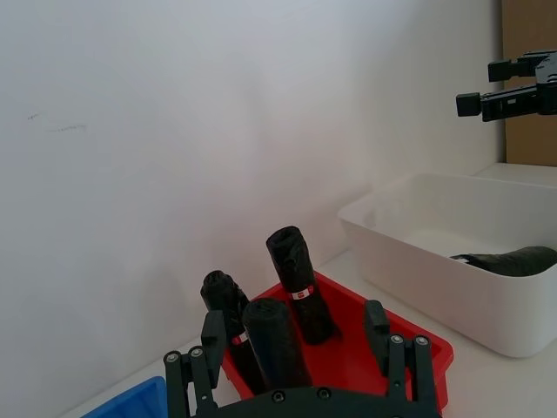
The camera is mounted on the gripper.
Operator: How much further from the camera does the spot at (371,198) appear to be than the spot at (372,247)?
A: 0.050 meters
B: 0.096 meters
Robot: B: 0.096 meters
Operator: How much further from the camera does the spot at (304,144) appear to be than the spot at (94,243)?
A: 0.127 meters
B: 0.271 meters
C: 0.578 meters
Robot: A: 0.127 meters
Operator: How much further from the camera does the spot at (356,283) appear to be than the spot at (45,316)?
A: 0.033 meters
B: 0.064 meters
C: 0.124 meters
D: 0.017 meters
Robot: C: 0.124 meters
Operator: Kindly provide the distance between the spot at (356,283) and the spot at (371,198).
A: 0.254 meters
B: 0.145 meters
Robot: B: 0.145 meters
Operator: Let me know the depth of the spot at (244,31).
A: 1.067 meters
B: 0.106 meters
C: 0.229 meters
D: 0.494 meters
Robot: D: 0.494 meters
